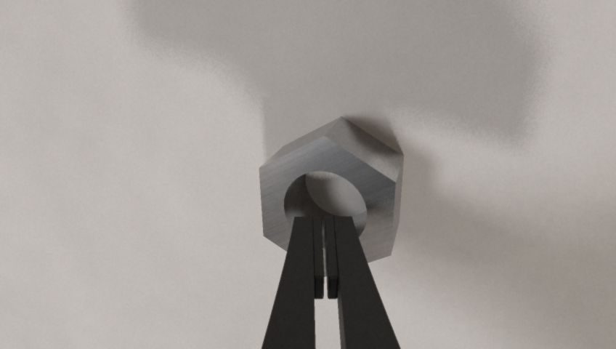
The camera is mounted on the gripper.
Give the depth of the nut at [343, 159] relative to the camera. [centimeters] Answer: 11.4 cm
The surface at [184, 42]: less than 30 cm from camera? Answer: yes
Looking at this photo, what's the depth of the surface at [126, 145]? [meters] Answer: 0.161 m
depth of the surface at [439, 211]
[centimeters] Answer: 13.3 cm
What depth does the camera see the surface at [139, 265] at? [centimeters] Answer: 18.3 cm
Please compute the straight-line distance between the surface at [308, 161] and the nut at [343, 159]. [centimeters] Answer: 1.0 cm
